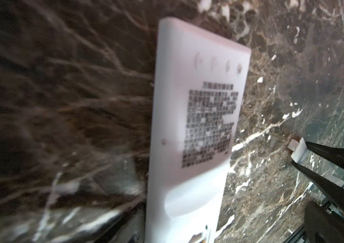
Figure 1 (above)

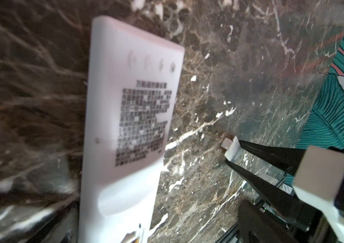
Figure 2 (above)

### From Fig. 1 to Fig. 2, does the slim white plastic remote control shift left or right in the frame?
left

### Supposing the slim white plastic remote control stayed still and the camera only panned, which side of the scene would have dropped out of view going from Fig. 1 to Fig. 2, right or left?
left

